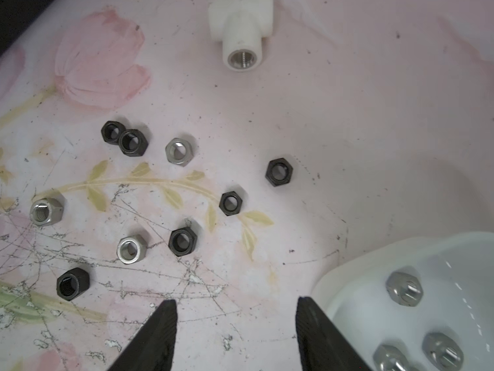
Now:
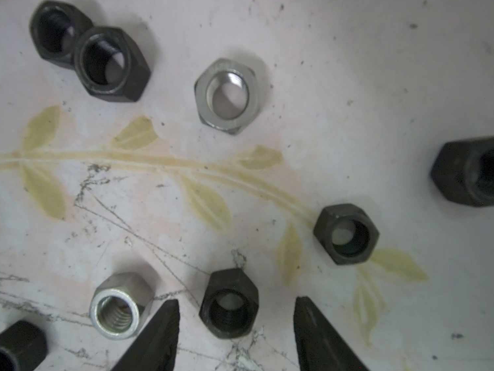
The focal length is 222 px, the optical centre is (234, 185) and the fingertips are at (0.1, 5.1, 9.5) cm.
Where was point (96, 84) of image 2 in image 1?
[126, 149]
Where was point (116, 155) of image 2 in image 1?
[132, 179]
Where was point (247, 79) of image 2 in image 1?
[185, 144]
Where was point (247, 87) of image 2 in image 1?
[186, 147]
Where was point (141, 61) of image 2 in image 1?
[144, 140]
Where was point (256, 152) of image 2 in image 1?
[193, 173]
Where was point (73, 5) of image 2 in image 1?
[118, 121]
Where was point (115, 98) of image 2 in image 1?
[133, 154]
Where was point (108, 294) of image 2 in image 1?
[126, 240]
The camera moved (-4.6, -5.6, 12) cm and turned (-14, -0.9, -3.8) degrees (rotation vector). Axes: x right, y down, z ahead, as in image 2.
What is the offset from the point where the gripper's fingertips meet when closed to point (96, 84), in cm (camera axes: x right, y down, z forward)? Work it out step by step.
In image 1: (126, 149)
Lens distortion: small
With the camera's turn undone = (126, 149) rotated by (14, 0.9, 3.8) degrees = (127, 83)
Shift in x = 127 - 96 = 31 px
Pixels from centre = 127 - 234 = -107 px
Depth = (focal length × move right - pixels from centre × move ahead) / shift = (222 × (-4.6) - (-107) × 12) / 31 = (-1021.2 - (-1284)) / 31 = 262.8 / 31 = 8.5 cm
Right of the camera ≈ -5.4 cm
Down from the camera ≈ -3.6 cm
Offset = (right, down, depth) - fingertips = (-5.4, -3.6, 8.5) - (0.1, 5.1, 9.5) = (-5.5, -8.7, -1.0) cm
Between the fingers? no
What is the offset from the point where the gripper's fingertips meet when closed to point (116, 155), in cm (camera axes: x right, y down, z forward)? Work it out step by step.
In image 1: (132, 179)
Lens distortion: small
With the camera's turn undone = (132, 179) rotated by (14, 0.9, 3.8) degrees = (135, 116)
Shift in y = 116 - 155 = -39 px
Pixels from centre = 116 - 185 = -69 px
Depth = (focal length × move down - pixels from centre × move ahead) / shift = (222 × (-5.6) - (-69) × 12) / (-39) = (-1243.2 - (-828)) / (-39) = -415.2 / (-39) = 10.6 cm
Right of the camera = (x - centre x) × depth / focal length = (116 - 234) × 10.6 / 222 = -5.6 cm
Down from the camera = (y - centre y) × depth / focal length = (155 - 185) × 10.6 / 222 = -1.4 cm
Offset = (right, down, depth) - fingertips = (-5.6, -1.4, 10.6) - (0.1, 5.1, 9.5) = (-5.7, -6.5, 1.1) cm
Between the fingers? no
